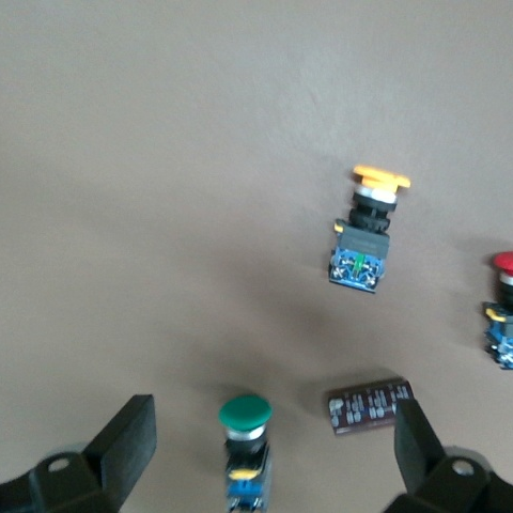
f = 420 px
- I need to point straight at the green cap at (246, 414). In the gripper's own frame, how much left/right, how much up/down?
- Move the gripper 3.1 centimeters to the left and 6.8 centimeters down.
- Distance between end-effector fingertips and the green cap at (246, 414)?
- Something like 14.9 centimeters.
